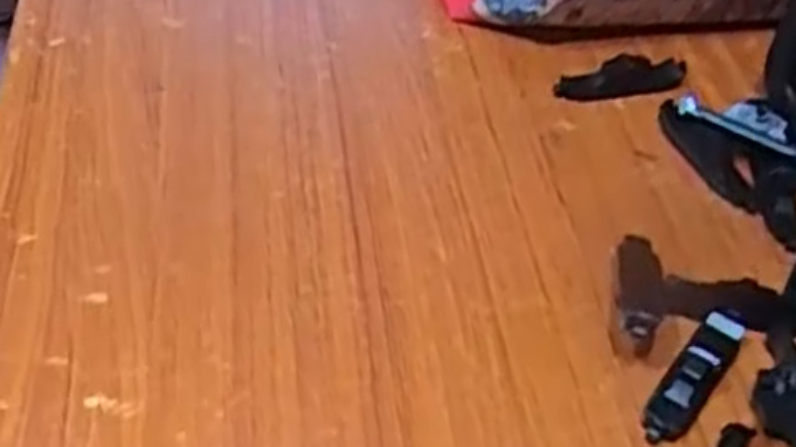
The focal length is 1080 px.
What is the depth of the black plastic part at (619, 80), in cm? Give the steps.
Endpoints: (553, 84), (686, 67)
Real size ≈ 7.7 cm
Size in the image = √((686 − 553)² + (84 − 67)²) = 134 px
Distance from the camera = focal length × real size / size in the image = 1080 × 7.7 / 134 = 62.1 cm
